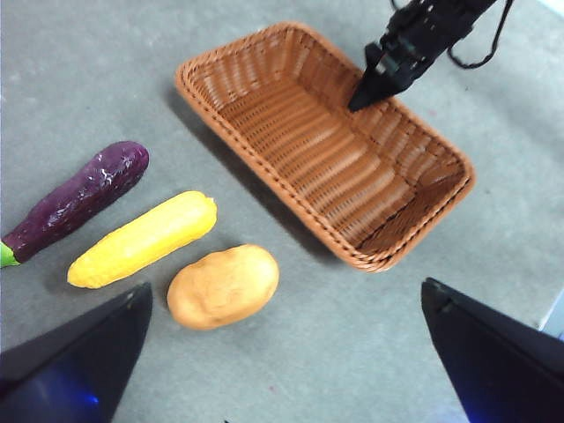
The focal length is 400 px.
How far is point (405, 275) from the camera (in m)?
0.413
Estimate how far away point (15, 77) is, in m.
0.447
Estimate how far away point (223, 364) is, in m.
0.337
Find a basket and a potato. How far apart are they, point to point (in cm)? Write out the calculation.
Basket: pixel (308, 150), depth: about 46.8 cm
Potato: pixel (222, 285), depth: about 31.3 cm
Difference across the image: about 15.1 cm
Depth difference = 46.8 - 31.3 = 15.5 cm
Distance = sqrt(difference across the image^2 + depth difference^2) = sqrt(15.1^2 + 15.5^2) = 21.6 cm
